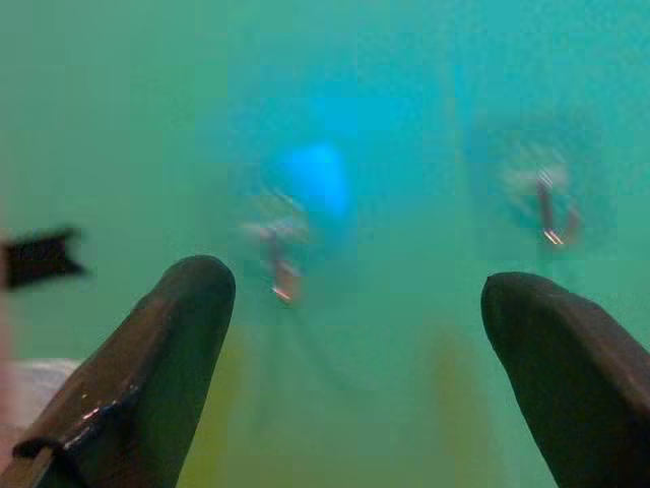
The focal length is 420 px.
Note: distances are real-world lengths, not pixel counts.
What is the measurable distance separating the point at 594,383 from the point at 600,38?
0.16 metres

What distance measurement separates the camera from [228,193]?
6.29 inches

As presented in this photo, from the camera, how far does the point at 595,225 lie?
16.2 centimetres

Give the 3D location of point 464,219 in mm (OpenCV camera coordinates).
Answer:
(53, -9, 162)

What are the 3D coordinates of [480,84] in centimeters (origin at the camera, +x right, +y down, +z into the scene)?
(6.0, -6.2, 16.2)

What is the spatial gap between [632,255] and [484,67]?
0.308ft

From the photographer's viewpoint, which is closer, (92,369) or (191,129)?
(92,369)

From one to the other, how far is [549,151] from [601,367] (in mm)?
122

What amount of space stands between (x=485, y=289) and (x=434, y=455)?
0.08 meters

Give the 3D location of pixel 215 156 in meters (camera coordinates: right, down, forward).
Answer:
(-0.043, -0.034, 0.160)

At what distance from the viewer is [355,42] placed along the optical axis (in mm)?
162

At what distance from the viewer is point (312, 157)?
0.529ft

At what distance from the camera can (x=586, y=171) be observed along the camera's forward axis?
0.534ft

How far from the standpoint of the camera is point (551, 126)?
0.535 ft

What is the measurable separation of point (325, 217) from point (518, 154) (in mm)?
80

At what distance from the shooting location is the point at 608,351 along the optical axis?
0.211 feet

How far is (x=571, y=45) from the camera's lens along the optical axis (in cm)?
16.3

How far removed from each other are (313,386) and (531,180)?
11.7cm

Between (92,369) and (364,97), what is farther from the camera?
(364,97)

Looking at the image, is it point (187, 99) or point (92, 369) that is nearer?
point (92, 369)

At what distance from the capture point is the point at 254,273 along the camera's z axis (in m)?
0.16
